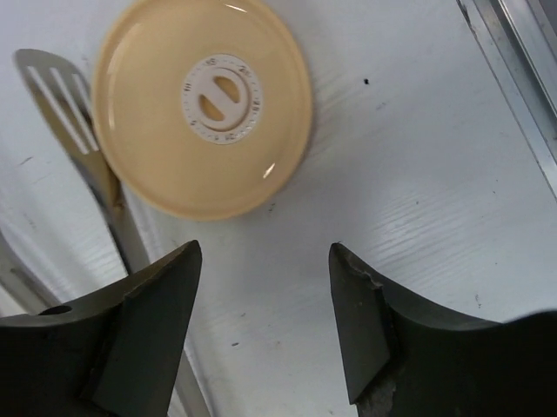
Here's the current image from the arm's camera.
**From the camera, how far is the surface at (310, 29)?
(A) 164mm
(B) 276mm
(C) 462mm**
(A) 164mm

**What's the straight distance from the surface at (333, 348) over to the surface at (437, 162)?
(A) 79mm
(B) 51mm
(C) 121mm
(D) 33mm**
(C) 121mm

**Give the depth of the surface at (43, 140) relative to the camera.
(A) 204mm
(B) 293mm**
(A) 204mm

**Estimate the real-world distance between the surface at (43, 140) and the surface at (507, 270).
(A) 133mm
(B) 273mm**
(B) 273mm

